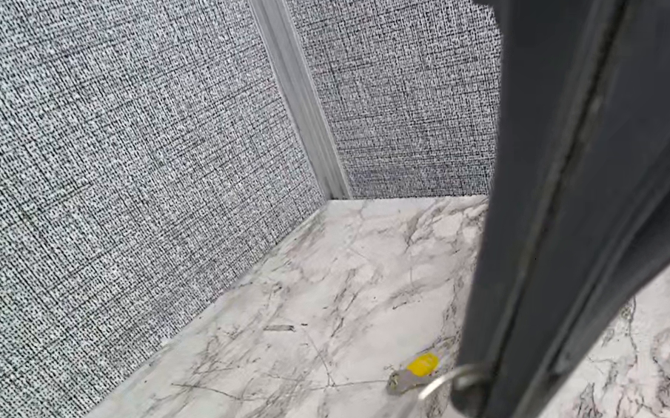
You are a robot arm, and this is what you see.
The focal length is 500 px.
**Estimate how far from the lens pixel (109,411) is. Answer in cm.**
~53.8 centimetres

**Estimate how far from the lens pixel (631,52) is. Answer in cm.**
~6.0 centimetres

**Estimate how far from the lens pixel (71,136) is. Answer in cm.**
~62.1 centimetres

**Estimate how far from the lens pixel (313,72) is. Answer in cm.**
~83.8 centimetres

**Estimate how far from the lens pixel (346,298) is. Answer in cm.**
~56.2 centimetres

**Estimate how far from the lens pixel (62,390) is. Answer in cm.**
~57.8 centimetres

